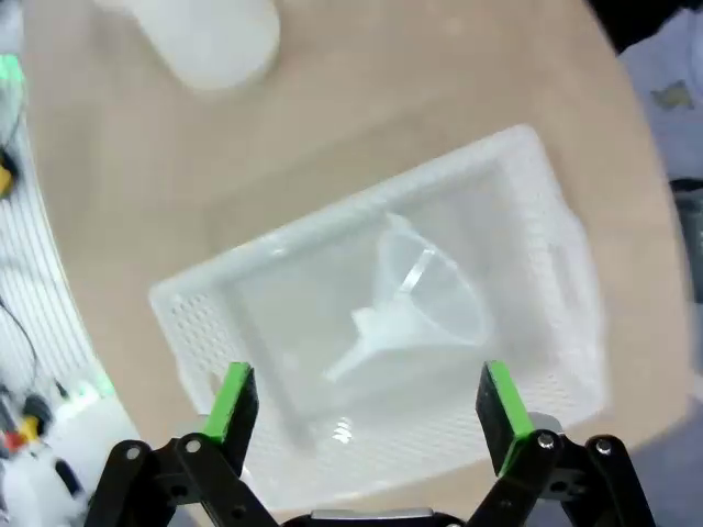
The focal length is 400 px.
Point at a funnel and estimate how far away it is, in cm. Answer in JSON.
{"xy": [425, 306], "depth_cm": 32.6}
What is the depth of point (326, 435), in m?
0.357
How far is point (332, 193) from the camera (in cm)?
32.0
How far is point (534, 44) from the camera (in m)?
0.277
